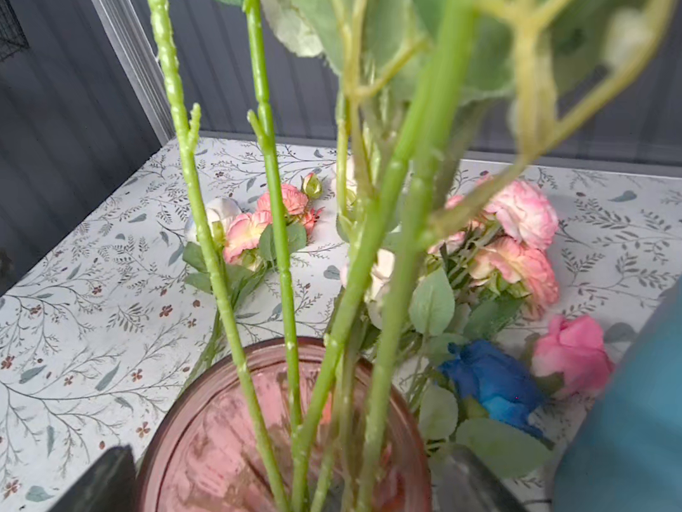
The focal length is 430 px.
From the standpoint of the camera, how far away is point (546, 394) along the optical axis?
1.116 feet

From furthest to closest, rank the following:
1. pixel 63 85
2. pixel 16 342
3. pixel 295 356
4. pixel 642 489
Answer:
pixel 63 85 > pixel 16 342 > pixel 642 489 > pixel 295 356

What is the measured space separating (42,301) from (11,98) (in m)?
0.309

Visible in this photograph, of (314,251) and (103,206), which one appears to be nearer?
(314,251)

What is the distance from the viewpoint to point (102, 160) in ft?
2.489

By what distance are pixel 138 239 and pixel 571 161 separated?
591mm

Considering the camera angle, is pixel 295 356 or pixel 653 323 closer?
pixel 295 356

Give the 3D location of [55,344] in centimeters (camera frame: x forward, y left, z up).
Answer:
(50.0, 35.7, -10.3)

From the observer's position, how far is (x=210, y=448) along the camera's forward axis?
16.2cm

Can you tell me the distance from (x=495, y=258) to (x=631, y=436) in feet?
0.628

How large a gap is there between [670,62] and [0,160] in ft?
2.855

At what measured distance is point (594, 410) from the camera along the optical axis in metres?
0.234

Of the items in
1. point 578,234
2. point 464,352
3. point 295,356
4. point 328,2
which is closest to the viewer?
point 328,2

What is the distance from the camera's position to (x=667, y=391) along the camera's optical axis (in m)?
0.171

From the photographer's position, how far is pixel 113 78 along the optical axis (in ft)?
2.479

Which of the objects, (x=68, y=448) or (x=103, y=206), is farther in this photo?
(x=103, y=206)

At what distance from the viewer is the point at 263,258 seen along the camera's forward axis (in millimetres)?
486

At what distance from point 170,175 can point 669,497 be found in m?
0.719

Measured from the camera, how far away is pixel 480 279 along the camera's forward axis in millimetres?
382

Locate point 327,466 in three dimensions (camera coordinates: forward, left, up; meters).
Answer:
(0.154, 0.006, -0.068)

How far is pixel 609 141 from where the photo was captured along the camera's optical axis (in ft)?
1.705

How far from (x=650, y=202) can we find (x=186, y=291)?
1.710ft

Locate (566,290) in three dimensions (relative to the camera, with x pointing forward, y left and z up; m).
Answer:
(0.423, -0.204, -0.028)
